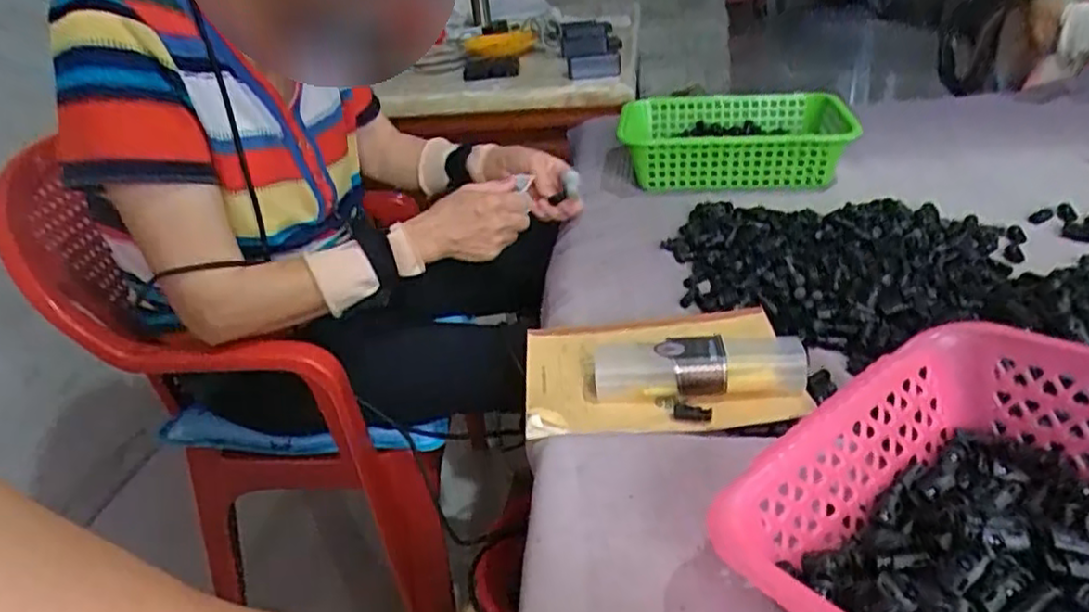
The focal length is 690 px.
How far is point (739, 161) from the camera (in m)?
0.906
